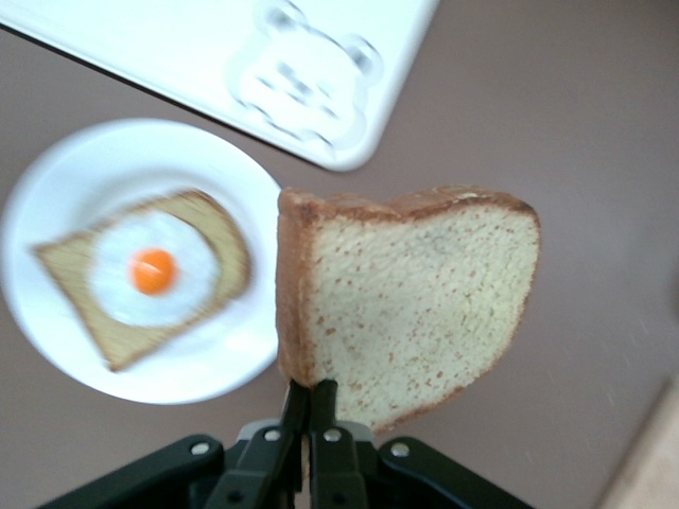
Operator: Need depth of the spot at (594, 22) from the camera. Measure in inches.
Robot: The camera is 14.7 inches from the spot at (594, 22).
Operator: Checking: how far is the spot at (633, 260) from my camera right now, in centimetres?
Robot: It's roughly 41.9 centimetres from the lens.
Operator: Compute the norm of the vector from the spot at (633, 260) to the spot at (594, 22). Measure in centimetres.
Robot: 23.4 centimetres or so.
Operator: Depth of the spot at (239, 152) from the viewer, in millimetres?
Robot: Roughly 321 millimetres from the viewpoint.
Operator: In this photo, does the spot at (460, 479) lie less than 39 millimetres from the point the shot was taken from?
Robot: No.
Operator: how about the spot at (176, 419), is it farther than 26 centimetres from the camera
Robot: Yes.
